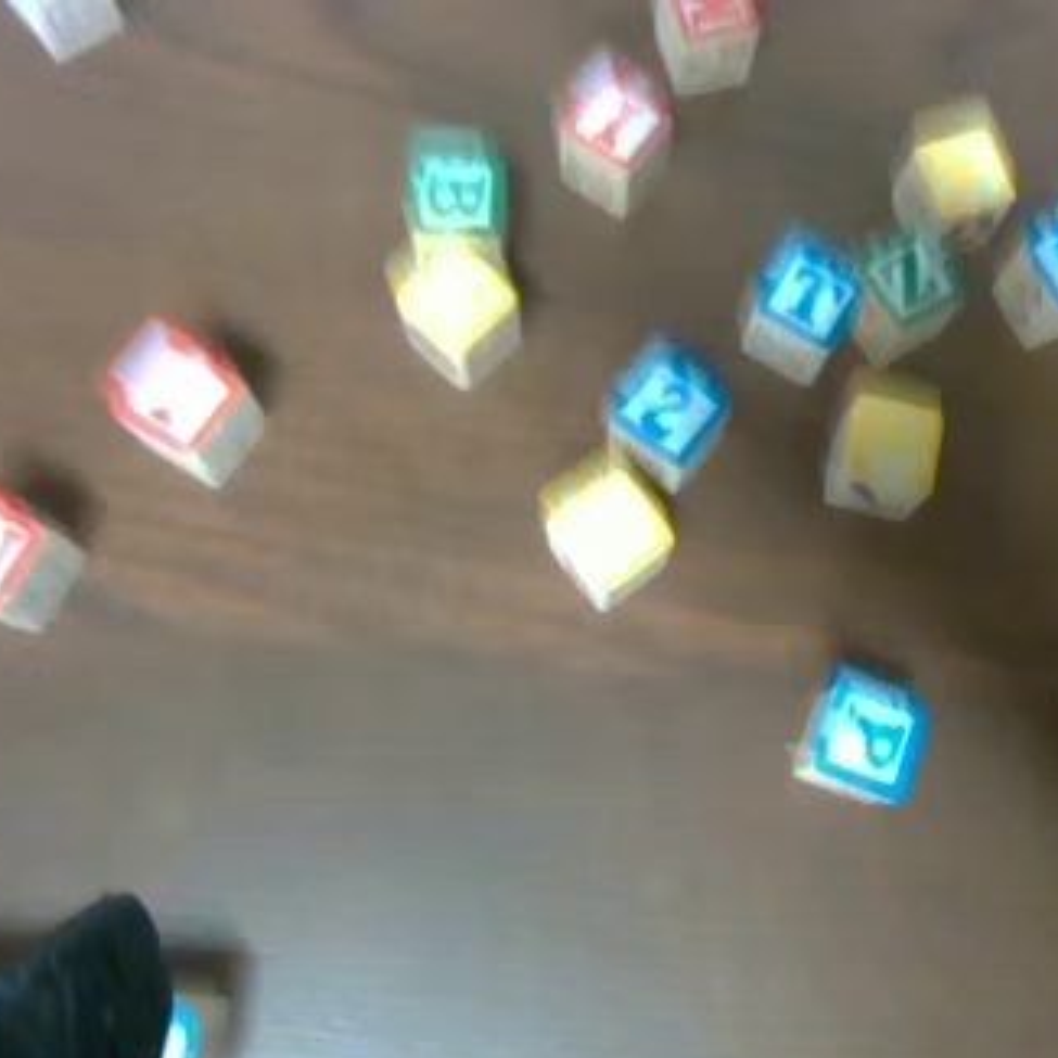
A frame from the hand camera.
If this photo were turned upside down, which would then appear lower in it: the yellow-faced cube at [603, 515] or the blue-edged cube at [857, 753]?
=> the yellow-faced cube
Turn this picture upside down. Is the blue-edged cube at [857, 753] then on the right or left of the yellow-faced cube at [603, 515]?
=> left
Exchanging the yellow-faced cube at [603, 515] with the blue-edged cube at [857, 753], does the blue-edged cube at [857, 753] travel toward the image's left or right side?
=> left
